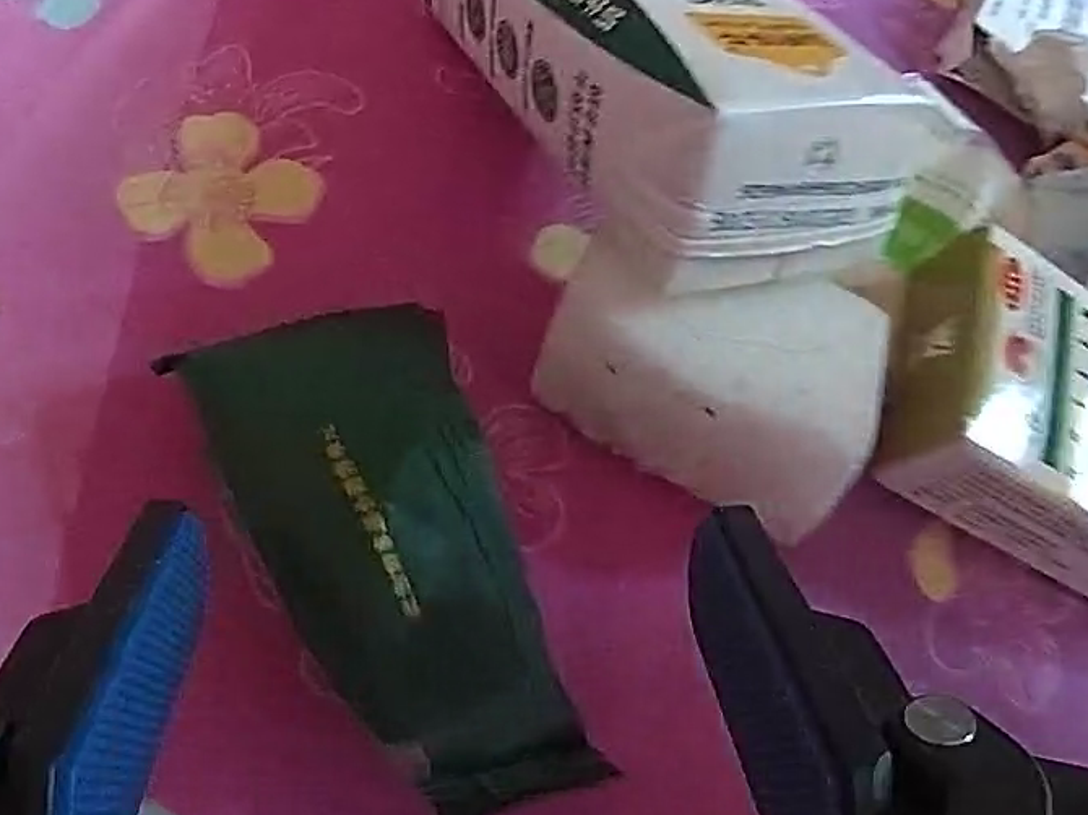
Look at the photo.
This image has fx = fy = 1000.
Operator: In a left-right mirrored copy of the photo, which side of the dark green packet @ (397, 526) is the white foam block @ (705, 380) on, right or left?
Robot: Left.
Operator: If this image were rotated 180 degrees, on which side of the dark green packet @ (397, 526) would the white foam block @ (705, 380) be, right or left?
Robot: Left.
